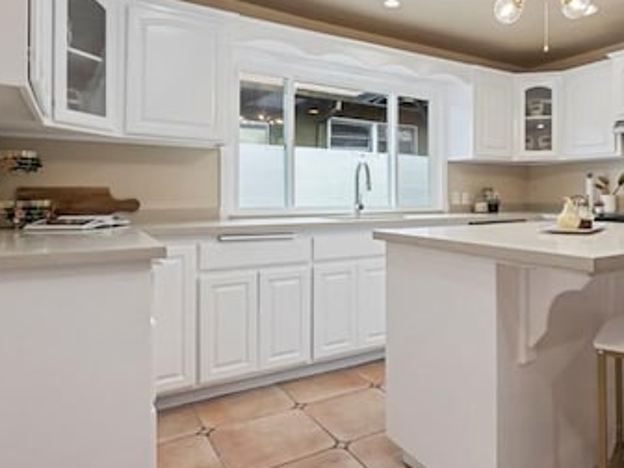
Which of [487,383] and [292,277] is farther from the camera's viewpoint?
[292,277]

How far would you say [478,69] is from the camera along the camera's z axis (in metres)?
3.80

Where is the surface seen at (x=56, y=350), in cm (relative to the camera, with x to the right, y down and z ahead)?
(-70, 32, 158)

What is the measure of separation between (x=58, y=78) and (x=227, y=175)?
1131 millimetres

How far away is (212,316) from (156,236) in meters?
0.53

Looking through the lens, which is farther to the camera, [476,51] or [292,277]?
[476,51]

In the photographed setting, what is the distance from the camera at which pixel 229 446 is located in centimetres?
231

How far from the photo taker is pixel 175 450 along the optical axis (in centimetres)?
231

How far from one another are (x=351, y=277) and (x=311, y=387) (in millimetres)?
673

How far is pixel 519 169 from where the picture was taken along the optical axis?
4.56 meters

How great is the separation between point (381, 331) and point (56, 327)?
6.70 feet

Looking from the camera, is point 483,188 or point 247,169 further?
point 483,188

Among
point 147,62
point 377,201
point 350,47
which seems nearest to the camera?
point 147,62

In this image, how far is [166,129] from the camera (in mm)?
2807

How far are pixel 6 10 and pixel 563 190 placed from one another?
13.9 ft

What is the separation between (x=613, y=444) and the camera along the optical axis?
5.80 ft

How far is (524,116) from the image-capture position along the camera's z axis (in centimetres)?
397

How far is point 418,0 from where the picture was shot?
119 inches

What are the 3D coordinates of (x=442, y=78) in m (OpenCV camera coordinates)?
(1.11, -1.30, 3.80)

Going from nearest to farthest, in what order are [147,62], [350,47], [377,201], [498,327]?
[498,327] < [147,62] < [350,47] < [377,201]

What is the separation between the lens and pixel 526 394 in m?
1.50

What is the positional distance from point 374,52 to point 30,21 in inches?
89.9

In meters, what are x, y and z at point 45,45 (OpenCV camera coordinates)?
(-0.99, -0.73, 2.01)
